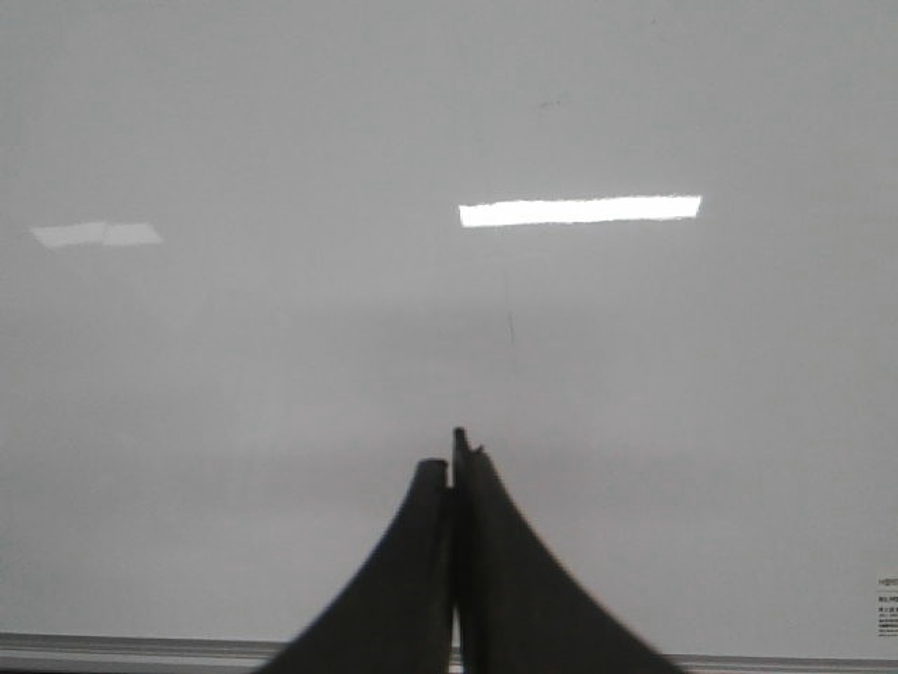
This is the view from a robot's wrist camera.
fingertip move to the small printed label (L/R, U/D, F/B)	right by 19 centimetres, down by 14 centimetres, forward by 15 centimetres
